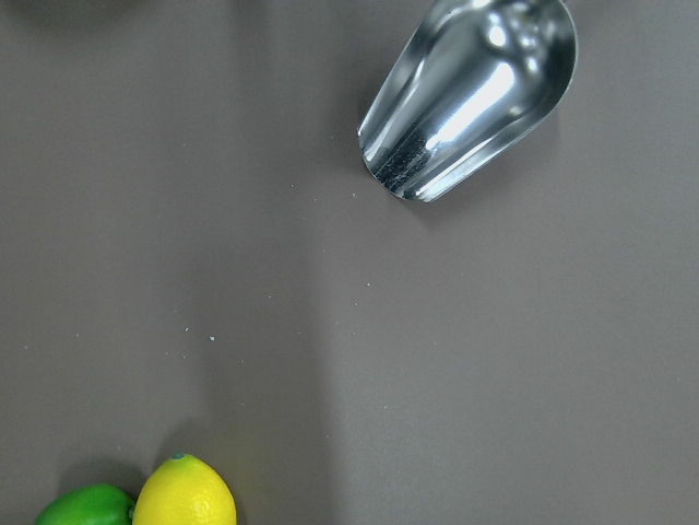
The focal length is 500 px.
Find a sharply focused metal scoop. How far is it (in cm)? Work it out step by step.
Pixel: (486, 66)
Endpoints: (404, 48), (527, 131)
Size in the image = √((527 - 404)² + (131 - 48)²) = 148 px
True size ≈ 9.3 cm
Distance = focal length · true size / size in the image = 500 · 9.3 / 148 = 31.4 cm
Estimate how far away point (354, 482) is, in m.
0.362
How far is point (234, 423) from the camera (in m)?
0.366
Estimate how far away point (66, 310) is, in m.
0.372
